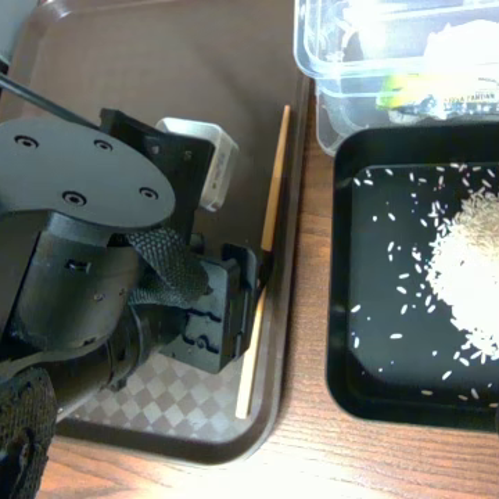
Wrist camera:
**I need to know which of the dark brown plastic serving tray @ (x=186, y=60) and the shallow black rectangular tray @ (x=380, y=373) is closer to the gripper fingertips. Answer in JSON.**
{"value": "shallow black rectangular tray"}

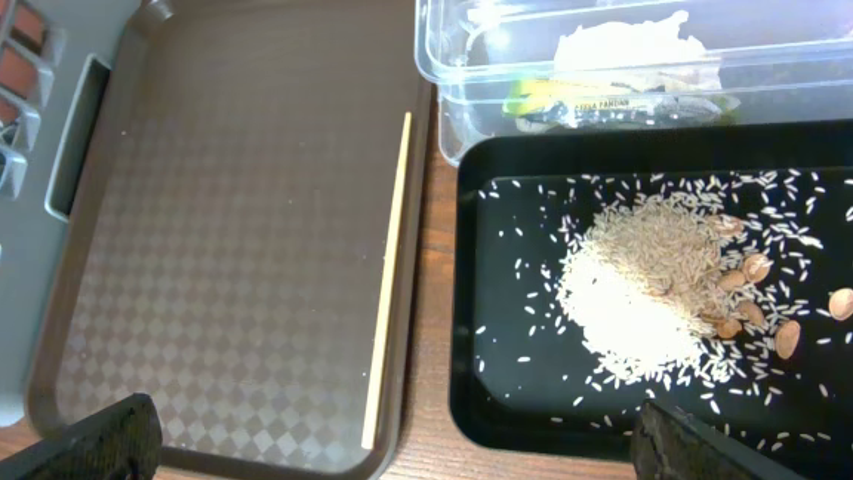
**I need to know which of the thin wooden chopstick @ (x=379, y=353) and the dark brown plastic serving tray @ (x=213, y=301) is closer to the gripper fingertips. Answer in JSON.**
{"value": "thin wooden chopstick"}

